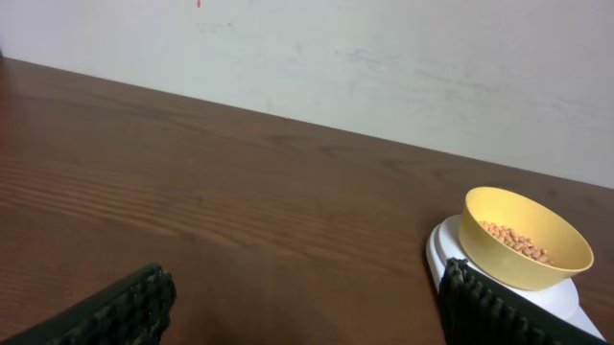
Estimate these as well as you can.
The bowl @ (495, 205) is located 33.7 centimetres from the end effector's fingertips.
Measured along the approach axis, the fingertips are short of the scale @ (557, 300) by 14.0 centimetres.
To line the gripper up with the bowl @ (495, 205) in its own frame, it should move 21.3 centimetres right and 11.7 centimetres down.
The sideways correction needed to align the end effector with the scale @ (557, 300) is 23.6 centimetres right.
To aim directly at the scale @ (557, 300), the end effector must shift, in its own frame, down.
